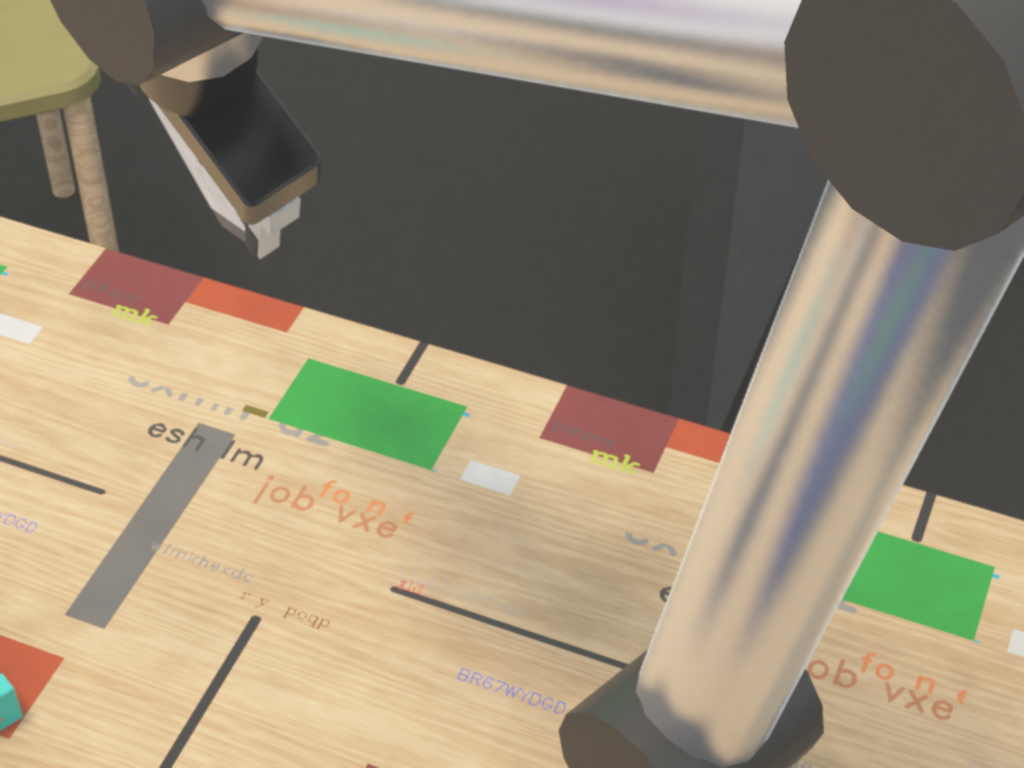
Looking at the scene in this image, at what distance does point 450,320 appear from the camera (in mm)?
2304

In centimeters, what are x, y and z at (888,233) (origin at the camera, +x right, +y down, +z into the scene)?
(11.6, -4.6, 58.9)

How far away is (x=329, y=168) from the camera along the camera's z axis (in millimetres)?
2494

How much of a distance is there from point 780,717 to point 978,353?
57.26 inches

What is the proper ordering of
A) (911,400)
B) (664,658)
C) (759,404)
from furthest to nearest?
(664,658)
(759,404)
(911,400)

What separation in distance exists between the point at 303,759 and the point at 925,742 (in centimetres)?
34.1

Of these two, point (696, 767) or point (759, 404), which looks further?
point (696, 767)

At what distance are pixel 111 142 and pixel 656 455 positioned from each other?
59.34 inches

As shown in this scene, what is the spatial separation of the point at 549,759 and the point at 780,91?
55.4 centimetres

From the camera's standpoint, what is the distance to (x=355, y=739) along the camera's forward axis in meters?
1.053

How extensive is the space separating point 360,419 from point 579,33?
626 millimetres

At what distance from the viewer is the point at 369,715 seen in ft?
3.491

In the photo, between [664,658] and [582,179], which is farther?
[582,179]

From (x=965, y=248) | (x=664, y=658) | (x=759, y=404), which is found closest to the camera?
(x=965, y=248)

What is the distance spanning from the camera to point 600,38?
0.611 m

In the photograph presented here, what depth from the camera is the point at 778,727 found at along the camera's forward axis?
899 mm

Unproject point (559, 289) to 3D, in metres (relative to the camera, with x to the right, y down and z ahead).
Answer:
(0.058, -0.115, 2.343)

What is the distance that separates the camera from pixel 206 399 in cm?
122.6

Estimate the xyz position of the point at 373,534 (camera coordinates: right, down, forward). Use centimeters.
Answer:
(-8.3, 9.0, 115.2)

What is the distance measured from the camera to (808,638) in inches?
31.19

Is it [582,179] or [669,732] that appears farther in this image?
[582,179]

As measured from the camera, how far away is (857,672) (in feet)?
3.568

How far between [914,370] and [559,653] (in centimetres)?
49.7
